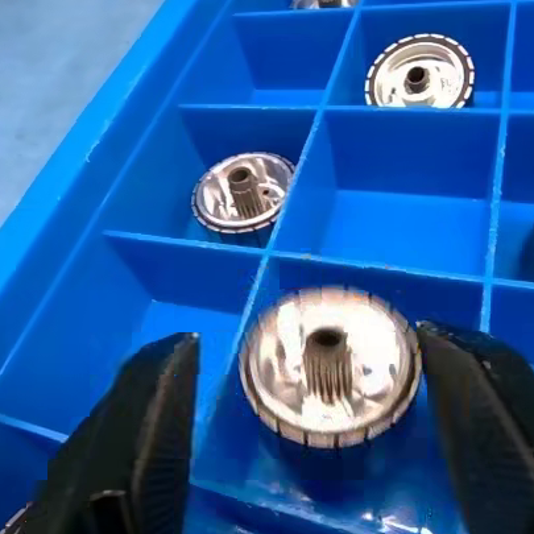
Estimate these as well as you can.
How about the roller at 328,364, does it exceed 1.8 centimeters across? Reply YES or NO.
YES

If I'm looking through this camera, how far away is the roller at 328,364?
11.1 centimeters

